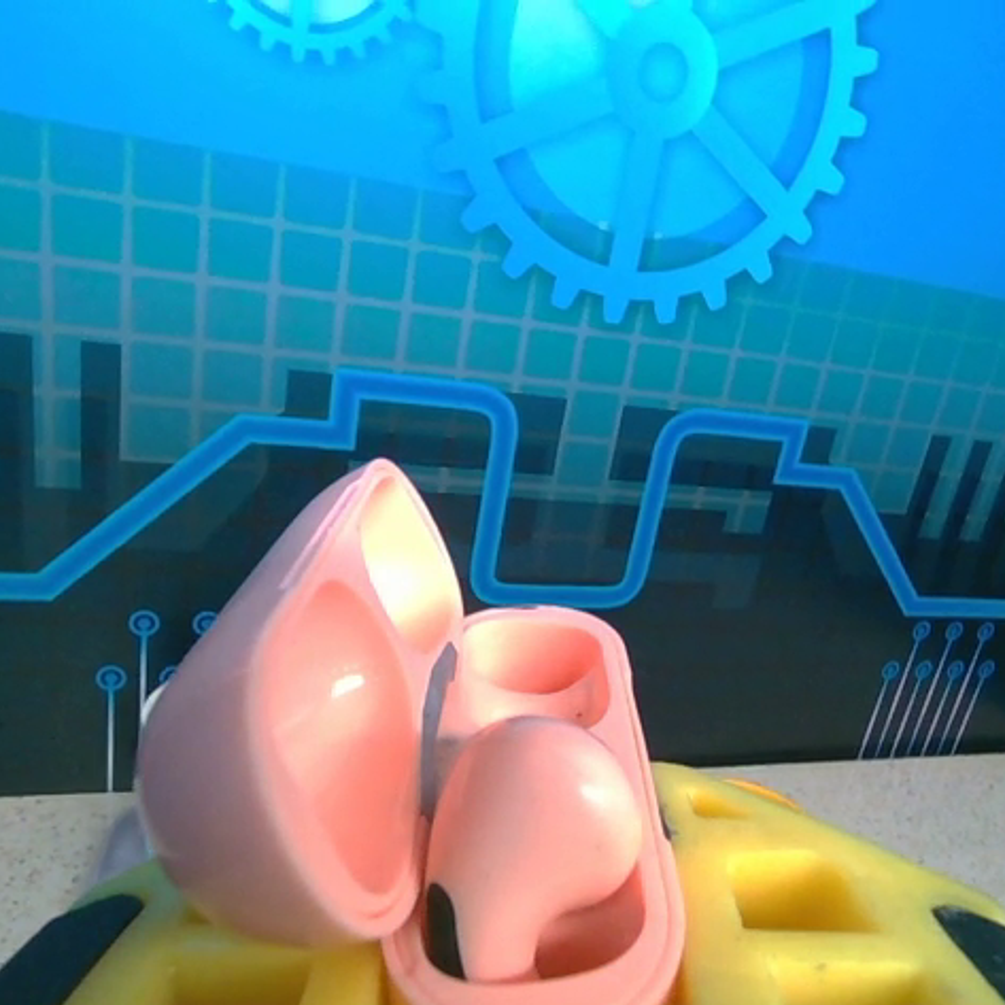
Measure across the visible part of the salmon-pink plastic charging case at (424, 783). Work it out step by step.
True span ≈ 4.0 cm
Edge pixels: (212, 625), (675, 972)
Span in pixels = √((675 - 212)² + (972 - 625)²) = 579 px
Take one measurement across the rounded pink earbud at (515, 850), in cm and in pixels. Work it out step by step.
True span ≈ 1.5 cm
Edge pixels: (429, 836), (632, 870)
Span in pixels = √((632 - 429)² + (870 - 836)²) = 206 px
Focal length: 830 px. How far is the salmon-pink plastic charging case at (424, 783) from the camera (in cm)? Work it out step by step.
Distance = focal length × true span / span in pixels = 830 × 4.0 / 579 = 5.7 cm
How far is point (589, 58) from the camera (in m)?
0.465
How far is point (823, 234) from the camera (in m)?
0.546
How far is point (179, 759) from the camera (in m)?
0.053
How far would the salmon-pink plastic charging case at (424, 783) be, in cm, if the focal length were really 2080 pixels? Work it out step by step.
Distance = focal length × true span / span in pixels = 2080 × 4.0 / 579 = 14.4 cm
